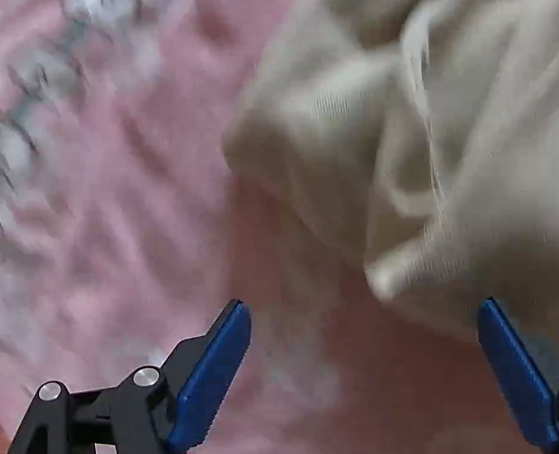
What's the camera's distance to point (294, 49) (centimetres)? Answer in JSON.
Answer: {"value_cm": 15.4}
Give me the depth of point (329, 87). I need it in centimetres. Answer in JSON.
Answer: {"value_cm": 14.4}
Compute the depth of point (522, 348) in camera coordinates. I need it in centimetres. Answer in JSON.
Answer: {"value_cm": 7.6}
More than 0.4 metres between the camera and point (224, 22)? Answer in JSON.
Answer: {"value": false}
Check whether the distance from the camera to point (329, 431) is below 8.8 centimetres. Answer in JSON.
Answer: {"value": false}
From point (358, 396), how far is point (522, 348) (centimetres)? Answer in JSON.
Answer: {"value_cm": 14.4}
